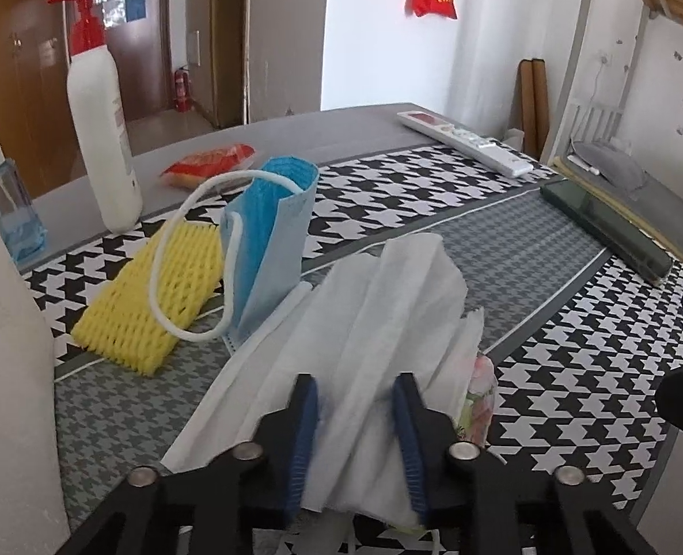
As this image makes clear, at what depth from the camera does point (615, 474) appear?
0.120m

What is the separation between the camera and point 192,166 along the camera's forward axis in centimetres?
28.8

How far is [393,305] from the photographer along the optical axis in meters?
0.132

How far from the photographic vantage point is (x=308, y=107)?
1.338 m

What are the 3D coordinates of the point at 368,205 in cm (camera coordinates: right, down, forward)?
(2.2, -5.8, 28.2)

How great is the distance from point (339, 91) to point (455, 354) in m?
1.368

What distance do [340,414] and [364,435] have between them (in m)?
0.011

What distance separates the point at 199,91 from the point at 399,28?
2.196m

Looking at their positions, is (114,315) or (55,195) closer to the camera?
(114,315)

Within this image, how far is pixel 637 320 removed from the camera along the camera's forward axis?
202 millimetres

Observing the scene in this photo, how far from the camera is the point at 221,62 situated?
2.156m

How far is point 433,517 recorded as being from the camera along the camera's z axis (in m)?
0.061

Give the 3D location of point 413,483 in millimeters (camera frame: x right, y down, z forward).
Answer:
(17, 50, 74)

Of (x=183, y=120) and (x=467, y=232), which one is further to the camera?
(x=183, y=120)

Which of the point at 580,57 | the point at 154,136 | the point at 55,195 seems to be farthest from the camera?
the point at 154,136

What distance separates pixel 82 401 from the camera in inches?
5.51

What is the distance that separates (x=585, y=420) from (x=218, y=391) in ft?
0.597

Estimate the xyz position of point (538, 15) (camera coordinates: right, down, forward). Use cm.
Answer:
(117.6, -162.5, 147.0)

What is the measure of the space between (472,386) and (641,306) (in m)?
0.222

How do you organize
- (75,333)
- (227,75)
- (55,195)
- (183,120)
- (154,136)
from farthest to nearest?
(183,120) → (154,136) → (227,75) → (55,195) → (75,333)

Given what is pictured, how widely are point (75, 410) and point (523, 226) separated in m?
0.349

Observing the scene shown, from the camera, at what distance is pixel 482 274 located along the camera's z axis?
0.227 m

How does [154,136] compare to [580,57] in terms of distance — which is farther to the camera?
[154,136]
